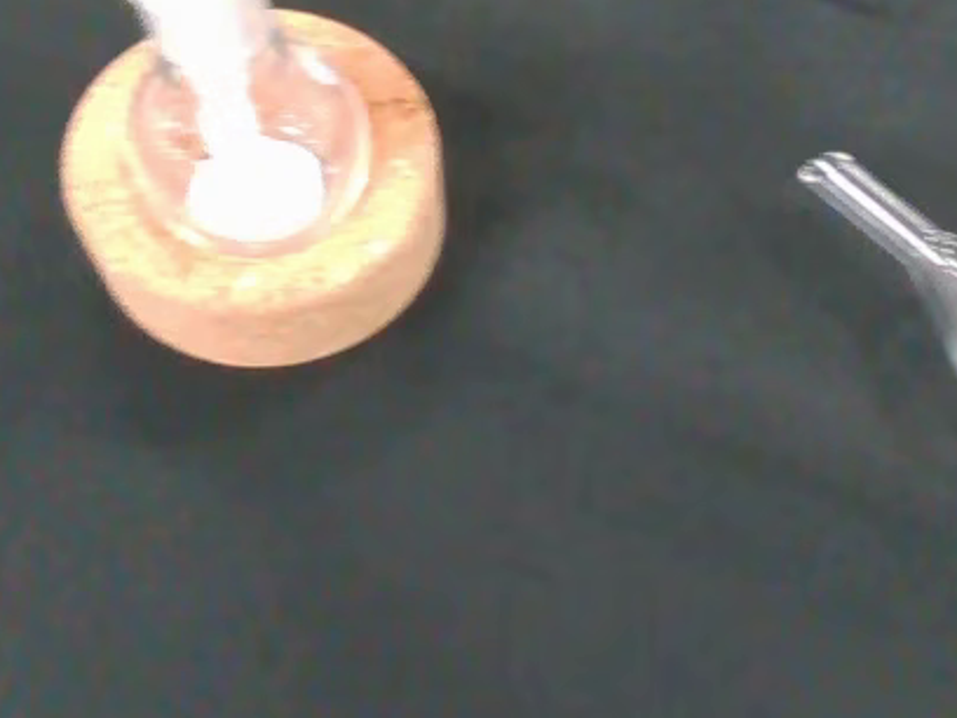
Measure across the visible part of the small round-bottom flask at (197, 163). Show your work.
Actual span ≈ 7.9 cm
Opposite edges: (64, 187), (434, 121)
Span in pixels = √((434 − 64)² + (187 − 121)²) = 376 px
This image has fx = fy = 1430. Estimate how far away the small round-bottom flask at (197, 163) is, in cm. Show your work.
Distance = focal length × actual span ÷ span in pixels = 1430 × 7.9 ÷ 376 = 30.0 cm
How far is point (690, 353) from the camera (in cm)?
33.3
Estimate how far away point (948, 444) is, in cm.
32.9
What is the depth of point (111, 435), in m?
0.311
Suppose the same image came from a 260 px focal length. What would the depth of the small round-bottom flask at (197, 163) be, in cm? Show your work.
Distance = focal length × actual span ÷ span in pixels = 260 × 7.9 ÷ 376 = 5.5 cm
